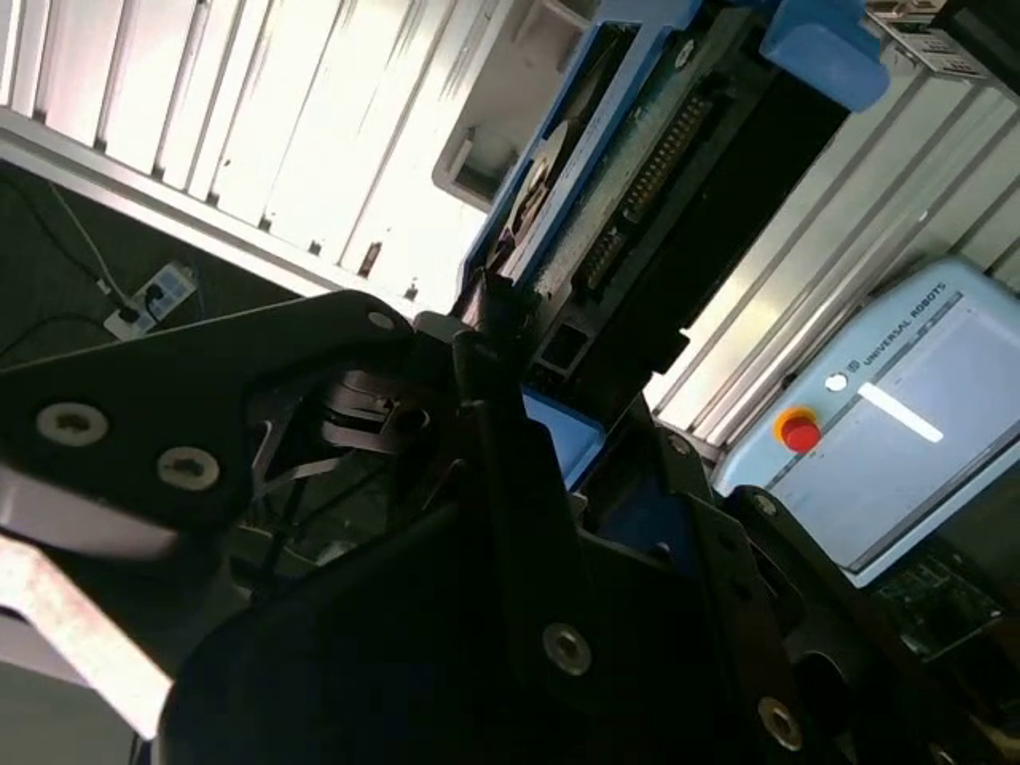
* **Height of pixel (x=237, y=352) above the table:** 16 inches
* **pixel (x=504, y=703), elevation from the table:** 17 inches
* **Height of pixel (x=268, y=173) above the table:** 0 inches
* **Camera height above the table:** 19 inches
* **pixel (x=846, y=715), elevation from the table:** 16 inches
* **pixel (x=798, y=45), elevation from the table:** 14 inches
